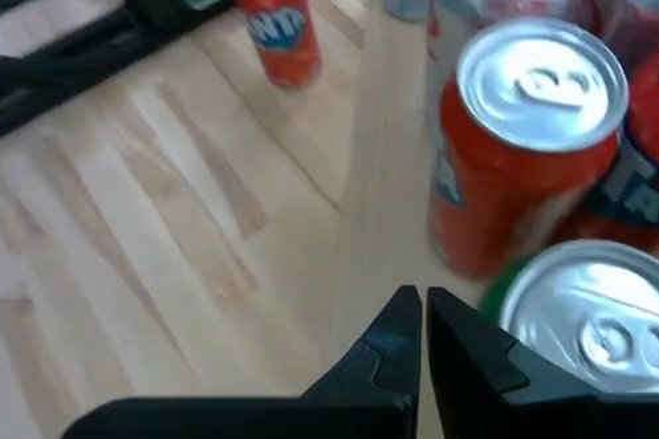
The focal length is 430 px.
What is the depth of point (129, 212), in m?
0.427
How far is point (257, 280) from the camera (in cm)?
39.4
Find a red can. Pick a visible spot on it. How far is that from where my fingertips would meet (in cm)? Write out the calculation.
Where the fingertips would meet: pixel (431, 307), depth ≈ 10.9 cm
Red can: pixel (279, 20), depth ≈ 39.3 cm
Forward = object depth - fingertip depth = 39.3 - 10.9 = 28.4 cm
Right of the fingertips ≈ -11.2 cm
Down from the fingertips ≈ -21.4 cm
Distance = √(forward² + right² + down²) = √(28.4² + (-11.2)² + (-21.4)²) = 37.3 cm
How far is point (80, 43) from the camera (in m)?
0.496
